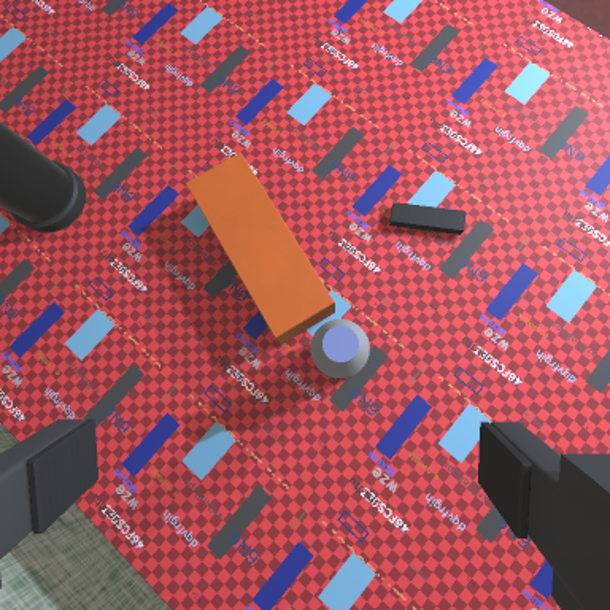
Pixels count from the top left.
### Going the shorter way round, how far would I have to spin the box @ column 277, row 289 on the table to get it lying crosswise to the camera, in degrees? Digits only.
59

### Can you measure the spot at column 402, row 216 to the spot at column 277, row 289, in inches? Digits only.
7.0

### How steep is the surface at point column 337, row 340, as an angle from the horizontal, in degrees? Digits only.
0

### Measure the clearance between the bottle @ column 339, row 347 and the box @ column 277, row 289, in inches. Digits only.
0.7

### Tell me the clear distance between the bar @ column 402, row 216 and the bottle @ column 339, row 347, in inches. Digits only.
5.5

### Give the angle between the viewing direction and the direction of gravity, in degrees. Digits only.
12

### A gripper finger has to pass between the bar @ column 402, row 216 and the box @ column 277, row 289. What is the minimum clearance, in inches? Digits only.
4.4

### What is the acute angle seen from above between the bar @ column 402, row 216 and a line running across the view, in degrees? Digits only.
9

